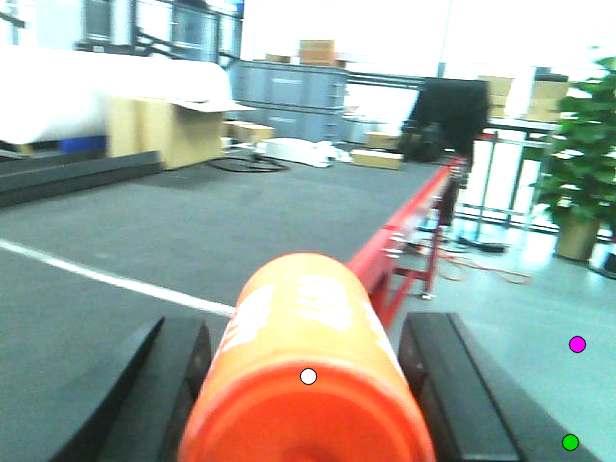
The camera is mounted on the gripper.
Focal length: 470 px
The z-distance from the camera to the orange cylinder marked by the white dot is 9.4 cm.
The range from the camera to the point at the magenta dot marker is 214.2 cm.
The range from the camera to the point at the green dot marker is 8.0 cm.
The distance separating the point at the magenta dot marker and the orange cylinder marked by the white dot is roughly 247.0 cm.
